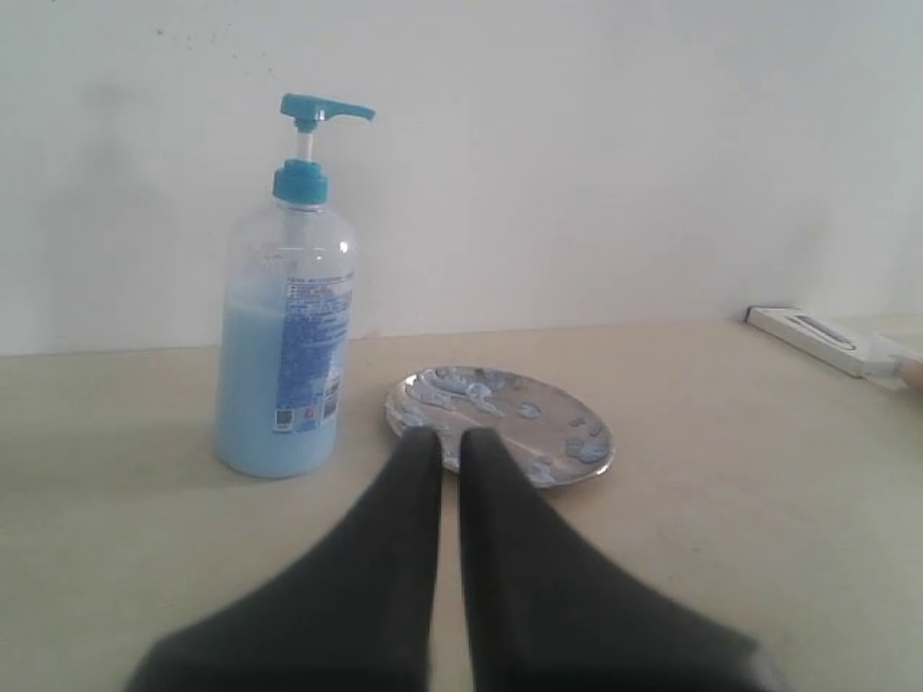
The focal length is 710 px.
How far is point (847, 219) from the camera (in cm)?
112.1
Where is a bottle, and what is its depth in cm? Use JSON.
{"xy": [286, 362], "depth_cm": 49.4}
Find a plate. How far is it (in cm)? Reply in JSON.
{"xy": [505, 418], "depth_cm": 64.8}
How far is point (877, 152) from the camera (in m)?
1.07
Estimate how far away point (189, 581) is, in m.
0.42
